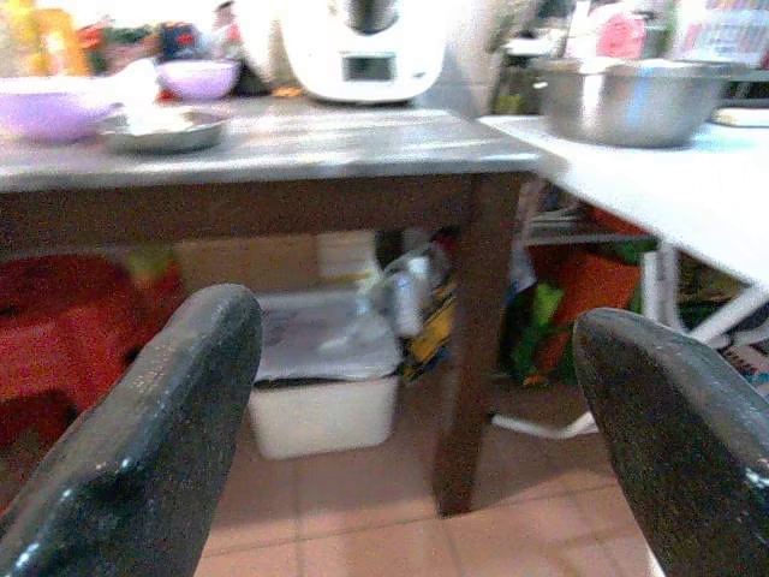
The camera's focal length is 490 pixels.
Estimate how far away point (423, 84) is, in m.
0.885
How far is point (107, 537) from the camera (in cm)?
5.4
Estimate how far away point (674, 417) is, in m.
0.070
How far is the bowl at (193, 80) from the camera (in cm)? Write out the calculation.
Real size ≈ 14.0 cm
Opposite edges: (160, 80), (236, 80)
Size in the image = 236 − 160 = 76 px
Depth = focal length × real size ÷ size in the image = 490 × 14.0 ÷ 76 = 90.3 cm
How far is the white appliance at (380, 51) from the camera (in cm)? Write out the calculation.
Real size ≈ 28.8 cm
Opposite edges: (286, 51), (443, 51)
Size in the image = 443 − 286 = 157 px
Depth = focal length × real size ÷ size in the image = 490 × 28.8 ÷ 157 = 89.9 cm
